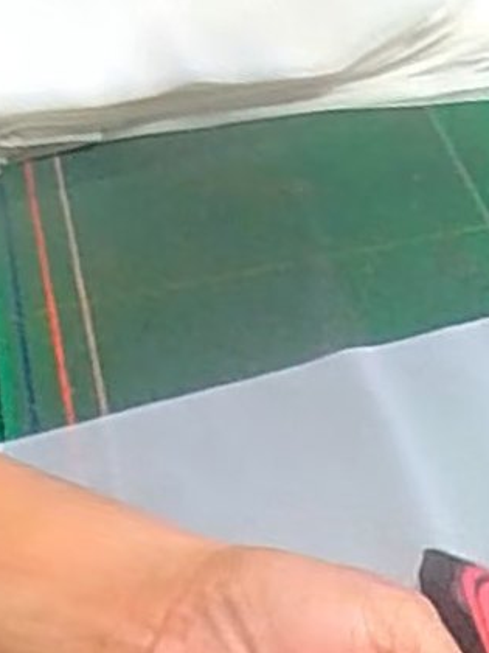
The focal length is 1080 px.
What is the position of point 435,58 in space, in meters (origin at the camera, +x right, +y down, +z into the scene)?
(0.112, -0.157, 0.627)

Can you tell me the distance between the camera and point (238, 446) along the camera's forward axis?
0.521m

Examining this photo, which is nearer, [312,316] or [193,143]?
[312,316]

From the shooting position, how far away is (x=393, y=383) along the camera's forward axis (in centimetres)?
50.8

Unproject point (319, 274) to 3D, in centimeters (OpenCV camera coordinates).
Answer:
(3.8, -2.7, 55.3)

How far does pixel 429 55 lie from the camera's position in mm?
625

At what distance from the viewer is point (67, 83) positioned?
591 mm

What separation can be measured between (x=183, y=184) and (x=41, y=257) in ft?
0.305

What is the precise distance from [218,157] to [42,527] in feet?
1.162

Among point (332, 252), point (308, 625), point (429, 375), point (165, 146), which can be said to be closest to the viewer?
point (308, 625)

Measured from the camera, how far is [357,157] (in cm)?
60.4

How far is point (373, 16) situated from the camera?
2.023 ft

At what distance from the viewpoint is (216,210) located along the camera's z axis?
58.7cm

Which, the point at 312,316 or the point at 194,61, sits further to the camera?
the point at 194,61

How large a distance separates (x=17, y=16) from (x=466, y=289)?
30.2 centimetres

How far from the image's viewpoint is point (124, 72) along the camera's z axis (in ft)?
1.956

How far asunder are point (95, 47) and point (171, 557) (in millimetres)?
394

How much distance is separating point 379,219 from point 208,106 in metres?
0.122

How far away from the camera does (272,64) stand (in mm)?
617

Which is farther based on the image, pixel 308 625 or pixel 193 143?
pixel 193 143

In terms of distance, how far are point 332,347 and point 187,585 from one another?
259 mm

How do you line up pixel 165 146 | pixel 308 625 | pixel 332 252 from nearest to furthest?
pixel 308 625, pixel 332 252, pixel 165 146

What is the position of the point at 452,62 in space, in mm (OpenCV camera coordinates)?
(123, -155, 632)
